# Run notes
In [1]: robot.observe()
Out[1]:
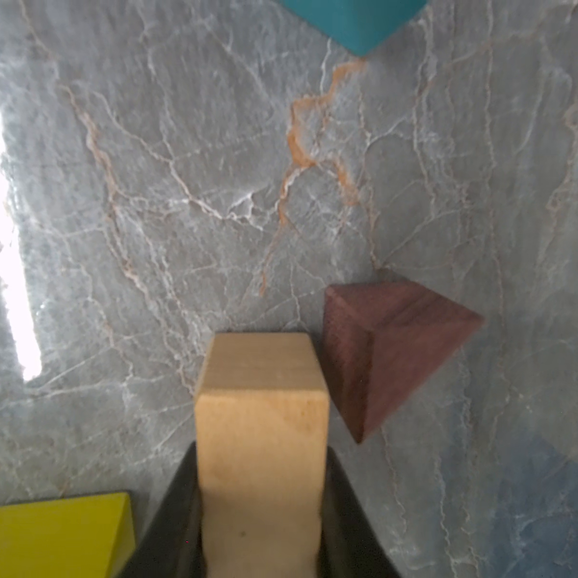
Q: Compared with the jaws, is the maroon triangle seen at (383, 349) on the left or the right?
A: right
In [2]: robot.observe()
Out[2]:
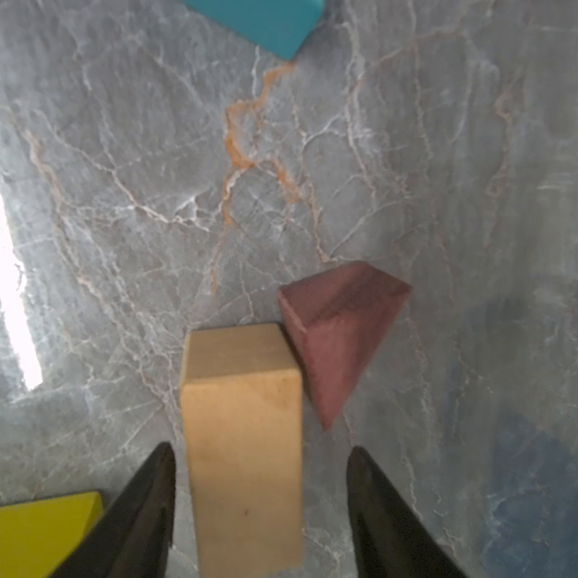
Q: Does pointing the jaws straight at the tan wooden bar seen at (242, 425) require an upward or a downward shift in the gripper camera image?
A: up
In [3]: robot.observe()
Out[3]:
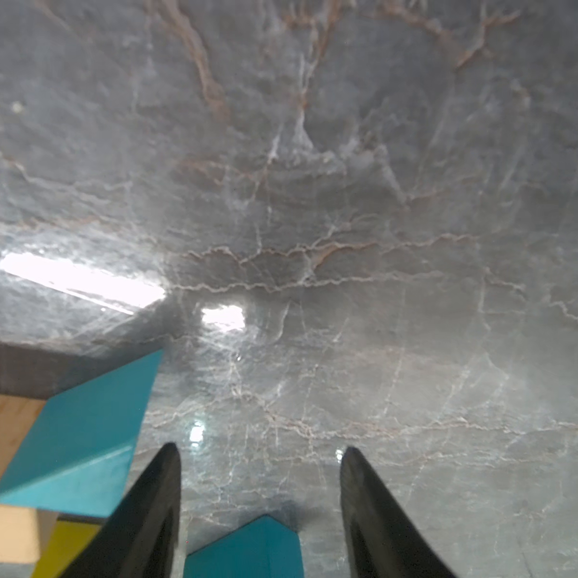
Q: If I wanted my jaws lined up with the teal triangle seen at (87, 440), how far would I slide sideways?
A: 0.043 meters left
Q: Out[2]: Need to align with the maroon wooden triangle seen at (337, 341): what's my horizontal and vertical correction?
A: 0.019 meters right, 0.040 meters up
